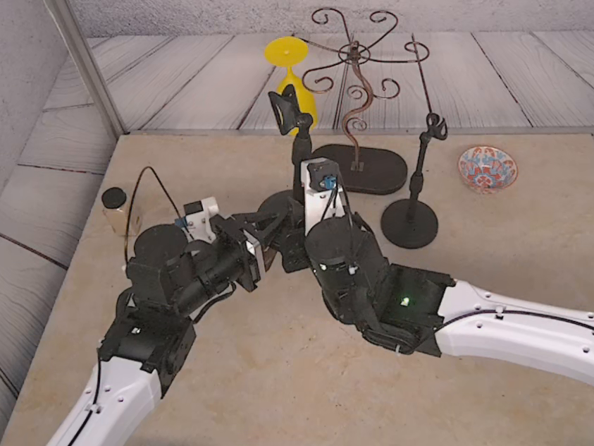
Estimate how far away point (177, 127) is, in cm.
127.8
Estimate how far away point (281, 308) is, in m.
0.96
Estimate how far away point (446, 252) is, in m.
1.04
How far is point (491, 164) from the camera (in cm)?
114.1
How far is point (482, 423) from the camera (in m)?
0.83
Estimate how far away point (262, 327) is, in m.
0.93
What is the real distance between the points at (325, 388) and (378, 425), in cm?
10.1
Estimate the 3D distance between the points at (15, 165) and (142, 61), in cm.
35.0
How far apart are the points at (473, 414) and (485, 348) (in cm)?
40.4
